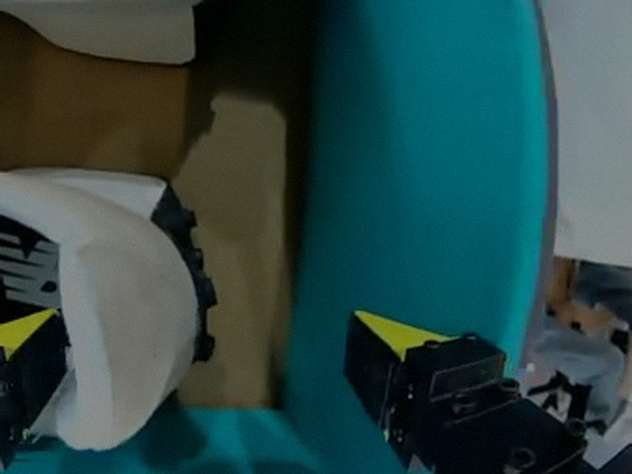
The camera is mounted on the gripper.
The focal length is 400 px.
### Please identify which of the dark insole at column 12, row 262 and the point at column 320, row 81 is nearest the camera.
The dark insole at column 12, row 262 is closest.

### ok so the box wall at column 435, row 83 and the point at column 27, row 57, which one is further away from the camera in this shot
The farther one is the point at column 27, row 57.

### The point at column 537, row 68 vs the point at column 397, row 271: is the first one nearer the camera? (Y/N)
Y

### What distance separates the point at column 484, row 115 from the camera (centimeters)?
Looks like 9.4 cm.

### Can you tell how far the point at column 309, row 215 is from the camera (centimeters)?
Its depth is about 20.1 cm.

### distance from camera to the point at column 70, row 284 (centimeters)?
The depth is 7.2 cm.

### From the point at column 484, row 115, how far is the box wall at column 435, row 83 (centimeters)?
Roughly 2.4 cm.

